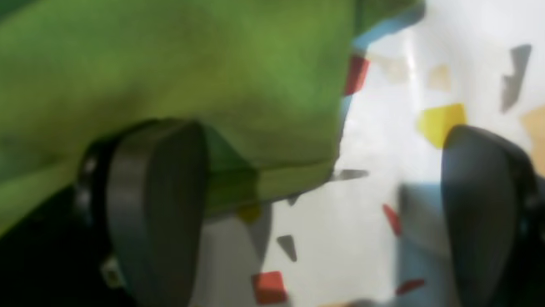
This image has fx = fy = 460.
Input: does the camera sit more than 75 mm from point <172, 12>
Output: yes
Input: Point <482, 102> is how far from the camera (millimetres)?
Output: 106 mm
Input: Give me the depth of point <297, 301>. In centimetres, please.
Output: 12.1 cm
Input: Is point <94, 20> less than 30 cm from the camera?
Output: yes
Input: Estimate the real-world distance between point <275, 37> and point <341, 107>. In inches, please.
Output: 0.9 in
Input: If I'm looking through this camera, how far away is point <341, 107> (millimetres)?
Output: 115 mm
